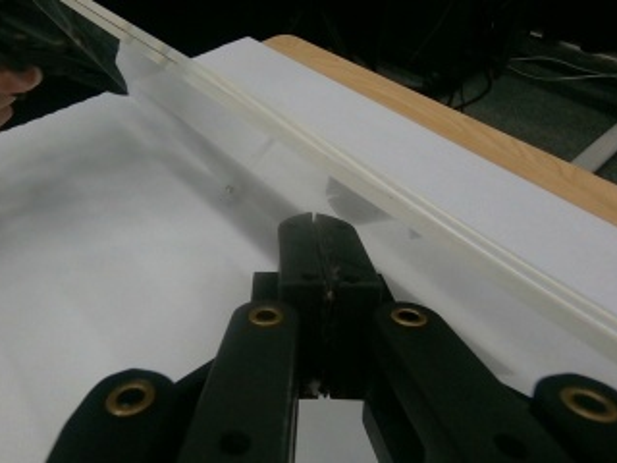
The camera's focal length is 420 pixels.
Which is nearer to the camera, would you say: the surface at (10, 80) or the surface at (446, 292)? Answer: surface at (10, 80)
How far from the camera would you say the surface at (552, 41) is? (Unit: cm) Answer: 197.4
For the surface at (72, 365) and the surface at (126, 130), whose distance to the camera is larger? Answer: surface at (126, 130)
